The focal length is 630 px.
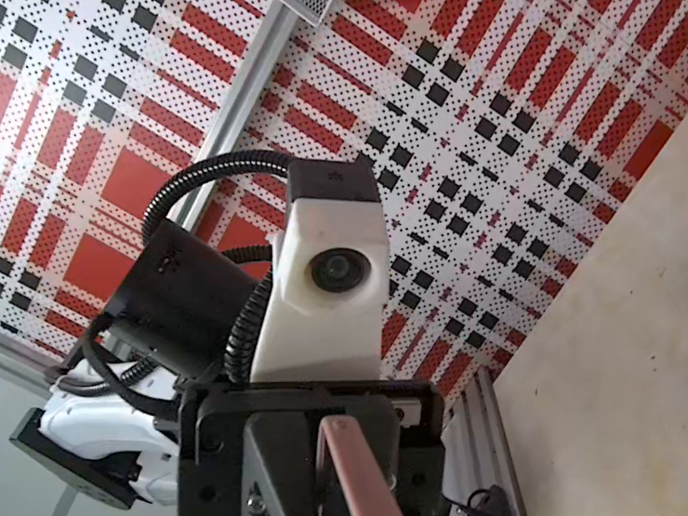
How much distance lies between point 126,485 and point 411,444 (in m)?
0.371

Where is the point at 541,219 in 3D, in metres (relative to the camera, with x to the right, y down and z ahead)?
(0.249, -0.044, 0.749)

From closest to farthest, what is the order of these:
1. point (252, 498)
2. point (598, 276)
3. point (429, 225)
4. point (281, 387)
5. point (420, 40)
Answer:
point (252, 498), point (281, 387), point (598, 276), point (420, 40), point (429, 225)

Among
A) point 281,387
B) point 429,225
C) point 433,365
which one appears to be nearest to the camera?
point 281,387

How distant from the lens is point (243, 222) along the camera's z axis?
0.785 m

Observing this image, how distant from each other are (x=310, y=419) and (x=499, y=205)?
0.573 metres

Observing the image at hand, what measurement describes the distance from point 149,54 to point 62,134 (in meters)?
0.136

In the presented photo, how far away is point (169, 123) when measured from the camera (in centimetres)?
75.0

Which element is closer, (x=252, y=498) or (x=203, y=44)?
(x=252, y=498)

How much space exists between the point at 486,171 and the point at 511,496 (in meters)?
0.348

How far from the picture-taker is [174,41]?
0.722m

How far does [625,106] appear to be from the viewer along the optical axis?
698 millimetres

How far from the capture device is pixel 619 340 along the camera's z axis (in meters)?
0.549

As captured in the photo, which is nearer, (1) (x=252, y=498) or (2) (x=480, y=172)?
(1) (x=252, y=498)

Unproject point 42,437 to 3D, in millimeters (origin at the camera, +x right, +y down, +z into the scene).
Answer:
(-233, 134, 532)

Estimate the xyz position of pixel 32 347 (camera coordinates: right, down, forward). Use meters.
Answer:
(-0.387, 0.107, 0.857)

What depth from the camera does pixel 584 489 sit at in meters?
0.494

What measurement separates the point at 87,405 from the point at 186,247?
0.824 feet

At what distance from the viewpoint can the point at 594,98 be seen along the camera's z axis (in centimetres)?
69.9

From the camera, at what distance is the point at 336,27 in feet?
2.301

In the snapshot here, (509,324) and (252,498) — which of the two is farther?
(509,324)

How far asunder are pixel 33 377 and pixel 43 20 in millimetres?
407

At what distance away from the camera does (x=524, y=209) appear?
74.7 centimetres
